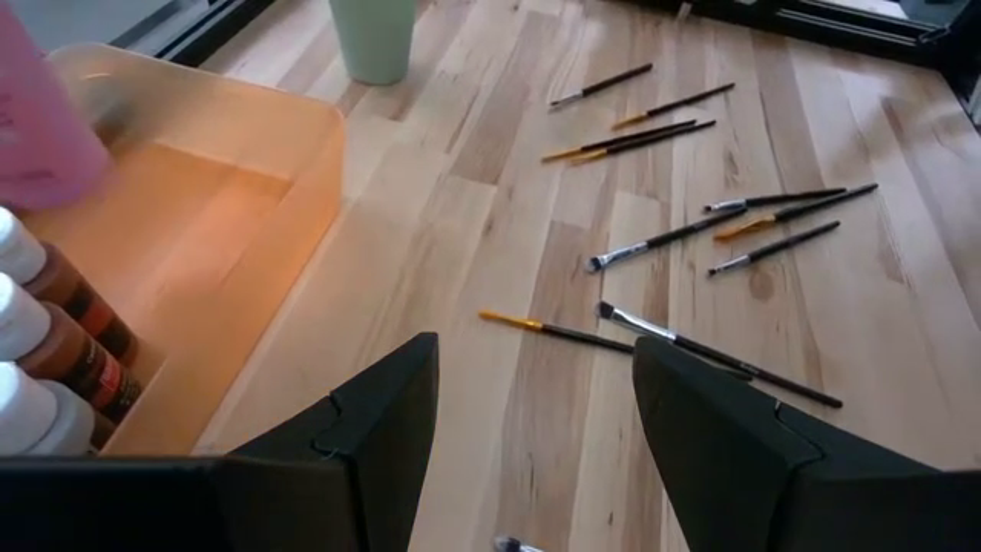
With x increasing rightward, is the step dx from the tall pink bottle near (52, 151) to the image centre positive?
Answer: yes
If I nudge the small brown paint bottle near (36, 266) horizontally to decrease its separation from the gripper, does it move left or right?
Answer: right
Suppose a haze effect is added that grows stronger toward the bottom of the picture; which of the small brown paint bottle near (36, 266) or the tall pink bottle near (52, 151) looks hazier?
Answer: the small brown paint bottle
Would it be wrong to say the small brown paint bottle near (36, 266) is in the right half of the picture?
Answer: yes
